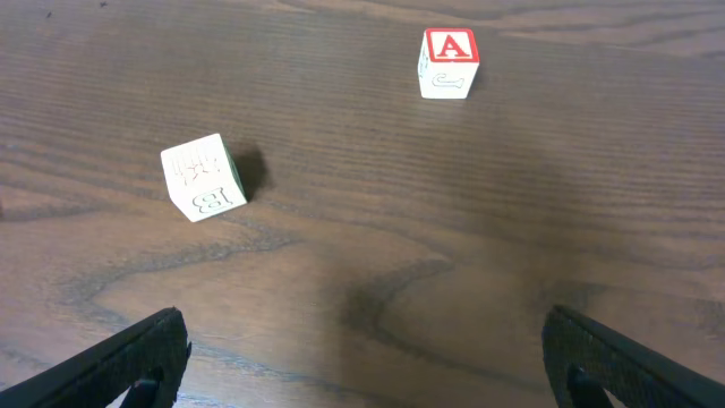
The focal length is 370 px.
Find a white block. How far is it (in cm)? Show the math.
Position in the image: (199, 170)
Edge pixels: (189, 141), (213, 215)
Apparent size = √((213 - 189)² + (215 - 141)²) = 78 px
Actual size ≈ 3.9 cm
Depth = focal length · actual size / apparent size = 370 · 3.9 / 78 = 18.5 cm
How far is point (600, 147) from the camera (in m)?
0.225
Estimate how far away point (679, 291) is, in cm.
18.5
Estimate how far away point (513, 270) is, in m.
0.189
